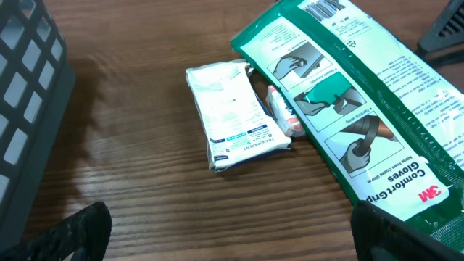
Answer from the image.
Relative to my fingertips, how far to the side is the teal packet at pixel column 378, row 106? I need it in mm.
right: 131
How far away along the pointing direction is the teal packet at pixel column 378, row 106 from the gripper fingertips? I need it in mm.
128
